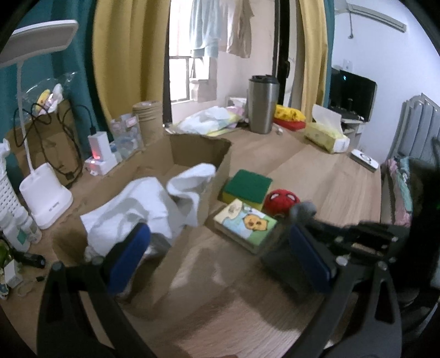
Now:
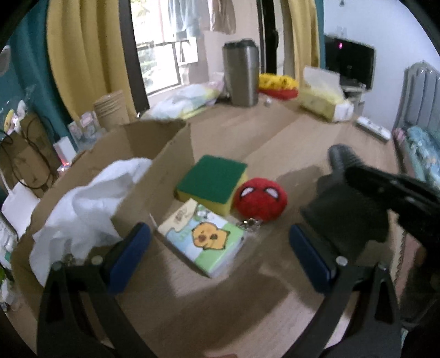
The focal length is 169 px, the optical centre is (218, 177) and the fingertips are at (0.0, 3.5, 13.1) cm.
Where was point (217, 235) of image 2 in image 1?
[260, 222]
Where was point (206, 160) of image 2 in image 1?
[242, 173]
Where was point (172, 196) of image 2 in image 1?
[217, 196]
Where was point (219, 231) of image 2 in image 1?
[261, 220]
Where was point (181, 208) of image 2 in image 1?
[232, 204]
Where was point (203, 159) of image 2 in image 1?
[240, 172]
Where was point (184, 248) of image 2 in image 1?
[238, 230]
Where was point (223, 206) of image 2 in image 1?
[259, 205]
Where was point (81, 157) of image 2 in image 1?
[135, 155]
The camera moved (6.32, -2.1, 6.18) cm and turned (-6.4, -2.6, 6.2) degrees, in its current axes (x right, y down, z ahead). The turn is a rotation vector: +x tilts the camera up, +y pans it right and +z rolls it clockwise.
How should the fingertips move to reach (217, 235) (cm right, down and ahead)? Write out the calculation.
In image 1: (260, 222)
Lens distortion: small
Corrected for the turn = (260, 222) rotated by (6.4, 2.6, -6.2) degrees = (271, 198)
Parallax in x = 271 - 217 = 54 px
Pixels from centre = 271 - 218 = 53 px
Depth = (focal length * move right - pixels from centre * move ahead) / parallax = (169 * 6.32 - 53 * 6.18) / 54 = (1068.08 - 327.54) / 54 = 740.54 / 54 = 13.7 cm
Right of the camera = (x - centre x) * depth / focal length = (217 - 218) * 13.7 / 169 = -0.1 cm
Down from the camera = (y - centre y) * depth / focal length = (235 - 177) * 13.7 / 169 = 4.7 cm
Offset = (right, down, depth) - fingertips = (-0.1, 4.7, 13.7) - (0.0, 3.5, 13.1) = (-0.1, 1.2, 0.6) cm
Would the fingertips close on that exact spot? maybe
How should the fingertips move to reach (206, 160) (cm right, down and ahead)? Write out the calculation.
In image 1: (242, 173)
Lens distortion: small
Corrected for the turn = (242, 173) rotated by (6.4, 2.6, -6.2) degrees = (249, 151)
Parallax in x = 249 - 206 = 43 px
Pixels from centre = 249 - 218 = 31 px
Depth = (focal length * move right - pixels from centre * move ahead) / parallax = (169 * 6.32 - 31 * 6.18) / 43 = (1068.08 - 191.58) / 43 = 876.5 / 43 = 20.4 cm
Right of the camera = (x - centre x) * depth / focal length = (206 - 218) * 20.4 / 169 = -1.4 cm
Down from the camera = (y - centre y) * depth / focal length = (160 - 177) * 20.4 / 169 = -2.1 cm
Offset = (right, down, depth) - fingertips = (-1.4, -2.1, 20.4) - (0.0, 3.5, 13.1) = (-1.4, -5.6, 7.3) cm
Would the fingertips close on that exact spot? no
